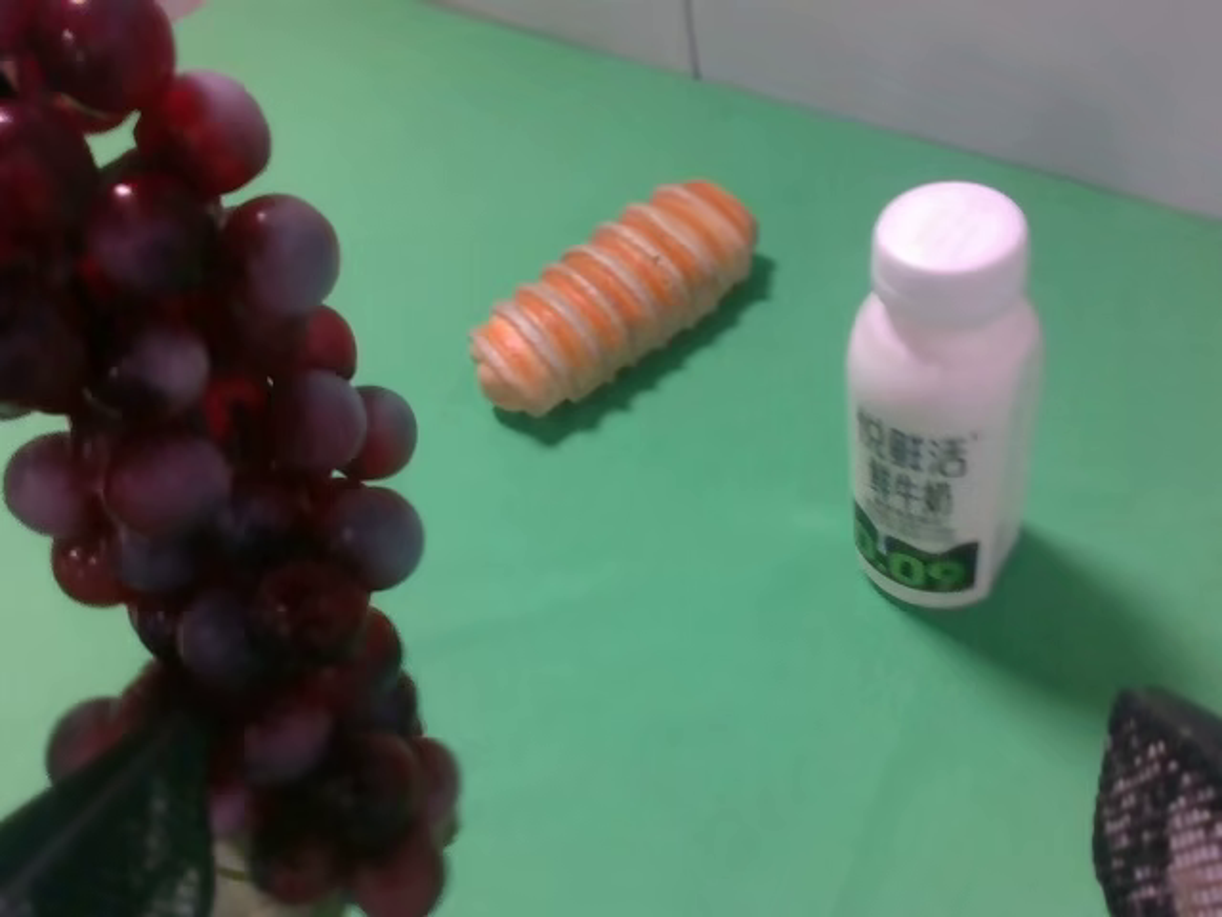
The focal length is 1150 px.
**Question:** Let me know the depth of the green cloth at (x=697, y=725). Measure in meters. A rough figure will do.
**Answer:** 0.39m

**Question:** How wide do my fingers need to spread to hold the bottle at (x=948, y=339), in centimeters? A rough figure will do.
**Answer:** 5cm

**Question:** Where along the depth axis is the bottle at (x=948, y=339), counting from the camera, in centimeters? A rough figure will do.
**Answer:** 31cm

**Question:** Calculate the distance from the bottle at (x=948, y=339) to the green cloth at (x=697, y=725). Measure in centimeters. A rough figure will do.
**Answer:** 16cm

